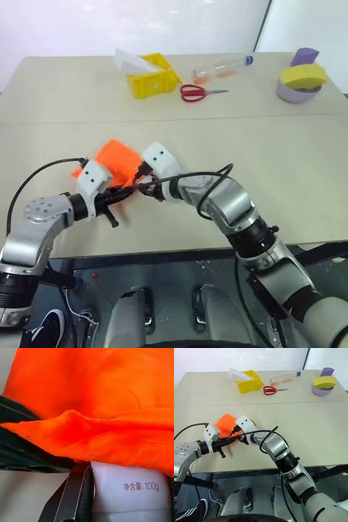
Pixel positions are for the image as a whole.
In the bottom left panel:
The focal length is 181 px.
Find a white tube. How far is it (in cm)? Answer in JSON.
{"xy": [131, 506], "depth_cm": 7.1}
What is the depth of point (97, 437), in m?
0.071
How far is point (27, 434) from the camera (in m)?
0.069
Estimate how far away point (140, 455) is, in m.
0.072
